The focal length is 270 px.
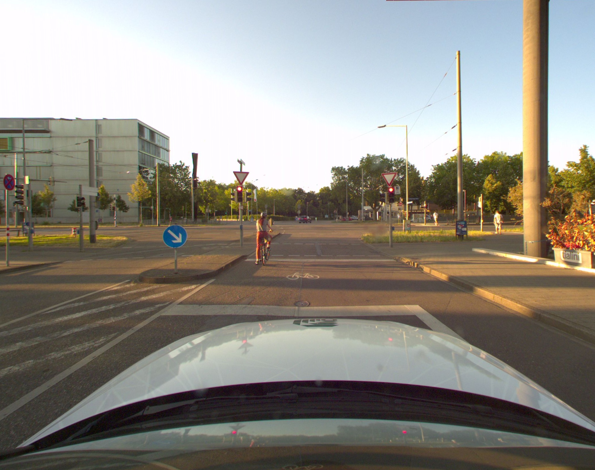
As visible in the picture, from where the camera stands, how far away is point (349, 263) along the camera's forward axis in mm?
9187

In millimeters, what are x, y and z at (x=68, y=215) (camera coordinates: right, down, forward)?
(-57931, -4963, 71762)

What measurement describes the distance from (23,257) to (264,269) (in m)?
12.4

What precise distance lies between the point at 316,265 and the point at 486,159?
80.7 metres

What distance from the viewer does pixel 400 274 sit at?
7.34m

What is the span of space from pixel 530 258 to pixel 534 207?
188cm

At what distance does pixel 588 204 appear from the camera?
798 centimetres

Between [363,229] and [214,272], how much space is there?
24.0 meters

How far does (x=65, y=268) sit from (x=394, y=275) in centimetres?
1104

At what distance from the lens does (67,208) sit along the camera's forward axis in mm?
64961

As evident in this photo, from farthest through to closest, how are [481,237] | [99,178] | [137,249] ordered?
1. [99,178]
2. [481,237]
3. [137,249]

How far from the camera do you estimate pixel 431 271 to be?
7482 millimetres

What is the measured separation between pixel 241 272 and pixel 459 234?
1451 cm

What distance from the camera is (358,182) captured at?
6241cm

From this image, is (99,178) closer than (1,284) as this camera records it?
No

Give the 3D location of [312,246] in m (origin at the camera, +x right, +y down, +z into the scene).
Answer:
(0.85, 0.58, 14.66)

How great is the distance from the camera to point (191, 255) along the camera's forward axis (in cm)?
1174

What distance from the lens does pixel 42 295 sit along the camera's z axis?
6212 mm

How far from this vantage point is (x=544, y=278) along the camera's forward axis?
5.84 metres

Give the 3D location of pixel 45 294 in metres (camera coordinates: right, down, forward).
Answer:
(-5.42, 1.25, 6.24)

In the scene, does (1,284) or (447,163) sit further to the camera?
(447,163)

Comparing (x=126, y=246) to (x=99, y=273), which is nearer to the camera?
(x=99, y=273)

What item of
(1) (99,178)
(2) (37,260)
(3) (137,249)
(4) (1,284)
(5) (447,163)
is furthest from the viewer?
(1) (99,178)
